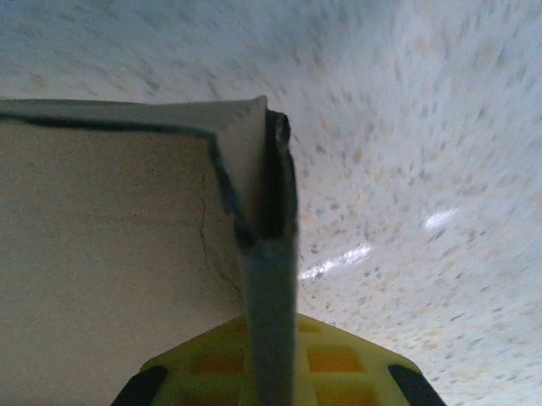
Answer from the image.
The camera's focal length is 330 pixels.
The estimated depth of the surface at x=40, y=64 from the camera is 12.2 centimetres.
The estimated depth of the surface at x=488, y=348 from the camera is 15.7 centimetres.
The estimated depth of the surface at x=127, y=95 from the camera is 12.4 centimetres.
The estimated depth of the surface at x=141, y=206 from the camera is 12.2 centimetres.
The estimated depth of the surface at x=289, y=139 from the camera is 12.3 centimetres.
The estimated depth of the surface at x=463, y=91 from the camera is 11.3 centimetres.
